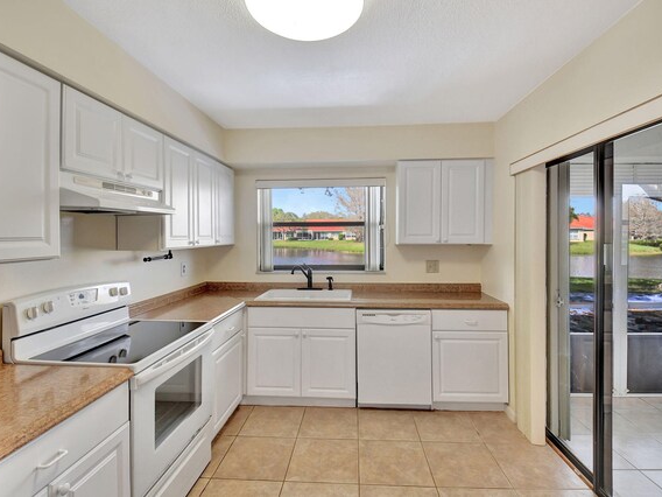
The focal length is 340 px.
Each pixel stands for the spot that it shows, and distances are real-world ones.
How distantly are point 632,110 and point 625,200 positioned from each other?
445 millimetres

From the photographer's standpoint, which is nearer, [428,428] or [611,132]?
[611,132]

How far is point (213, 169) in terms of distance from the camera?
9.44ft

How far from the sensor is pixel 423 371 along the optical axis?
262 centimetres

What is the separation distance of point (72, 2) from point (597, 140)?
2469 mm

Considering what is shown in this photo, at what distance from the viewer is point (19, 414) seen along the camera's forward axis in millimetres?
1023

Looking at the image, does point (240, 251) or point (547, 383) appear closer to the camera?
point (547, 383)

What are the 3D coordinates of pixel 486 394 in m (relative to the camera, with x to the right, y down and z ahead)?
(1.22, 1.14, 2.59)

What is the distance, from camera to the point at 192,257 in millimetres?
3099

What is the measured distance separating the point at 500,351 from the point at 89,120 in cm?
297

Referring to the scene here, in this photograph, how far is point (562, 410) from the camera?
217 cm

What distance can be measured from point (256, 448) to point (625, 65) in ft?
9.43

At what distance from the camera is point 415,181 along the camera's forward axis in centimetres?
292

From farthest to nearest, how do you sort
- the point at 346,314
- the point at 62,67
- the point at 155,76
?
the point at 346,314 > the point at 155,76 > the point at 62,67

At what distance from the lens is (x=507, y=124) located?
8.46ft

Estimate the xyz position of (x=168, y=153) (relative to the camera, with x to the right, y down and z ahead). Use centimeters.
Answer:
(-106, -62, 222)

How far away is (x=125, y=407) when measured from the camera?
1362mm

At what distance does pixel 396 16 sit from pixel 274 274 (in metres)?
2.41

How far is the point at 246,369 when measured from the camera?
9.00 feet

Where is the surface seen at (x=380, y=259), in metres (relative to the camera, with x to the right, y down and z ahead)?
(0.50, 0.11, 3.33)

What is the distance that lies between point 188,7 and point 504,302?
2.71 m

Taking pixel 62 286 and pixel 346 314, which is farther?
pixel 346 314

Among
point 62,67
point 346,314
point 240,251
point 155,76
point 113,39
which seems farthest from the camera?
point 240,251
